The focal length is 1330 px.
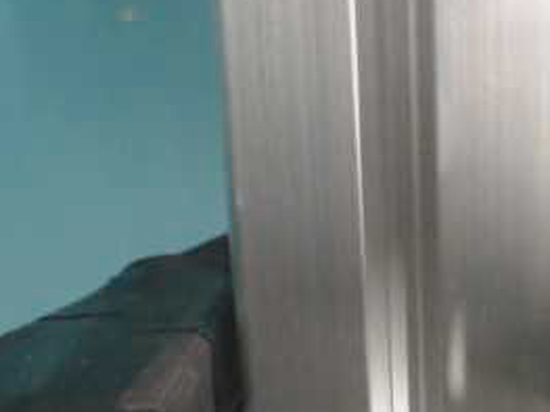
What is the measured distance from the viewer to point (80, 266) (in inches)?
14.26

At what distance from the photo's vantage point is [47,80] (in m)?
0.349

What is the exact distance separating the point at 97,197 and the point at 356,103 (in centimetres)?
24.9

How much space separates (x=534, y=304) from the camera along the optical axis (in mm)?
116

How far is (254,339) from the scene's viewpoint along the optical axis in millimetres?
119

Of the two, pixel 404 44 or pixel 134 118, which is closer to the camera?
pixel 404 44

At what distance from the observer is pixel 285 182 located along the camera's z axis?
0.115 meters

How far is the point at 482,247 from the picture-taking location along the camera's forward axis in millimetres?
115

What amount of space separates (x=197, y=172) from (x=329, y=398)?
0.770 ft

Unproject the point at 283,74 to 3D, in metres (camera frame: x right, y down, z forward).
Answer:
(0.001, -0.011, 0.113)

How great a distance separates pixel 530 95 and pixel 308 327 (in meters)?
0.028

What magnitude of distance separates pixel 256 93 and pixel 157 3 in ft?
0.761

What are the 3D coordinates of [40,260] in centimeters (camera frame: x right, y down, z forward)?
(-6.2, 1.4, 36.3)

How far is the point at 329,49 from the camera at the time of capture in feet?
0.369

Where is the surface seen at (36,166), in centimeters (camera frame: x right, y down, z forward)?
(-6.2, -1.0, 35.6)

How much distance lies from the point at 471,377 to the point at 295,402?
0.052 feet

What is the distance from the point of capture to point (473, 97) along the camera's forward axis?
112 mm

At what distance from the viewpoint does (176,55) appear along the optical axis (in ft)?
1.127

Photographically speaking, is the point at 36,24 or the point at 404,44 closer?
the point at 404,44
